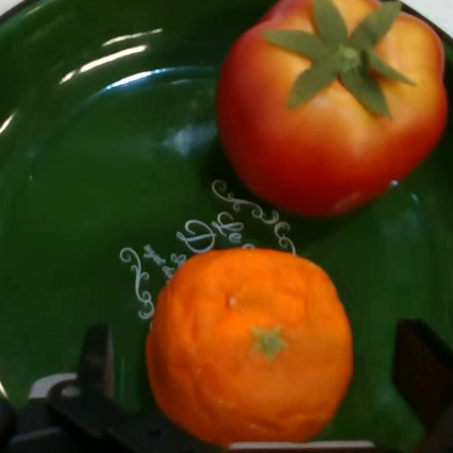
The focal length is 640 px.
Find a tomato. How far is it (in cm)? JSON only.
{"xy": [331, 116], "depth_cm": 18.9}
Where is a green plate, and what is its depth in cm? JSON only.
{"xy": [60, 172], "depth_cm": 24.6}
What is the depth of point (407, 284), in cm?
23.1
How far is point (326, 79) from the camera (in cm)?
19.1
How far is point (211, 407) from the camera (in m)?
0.177
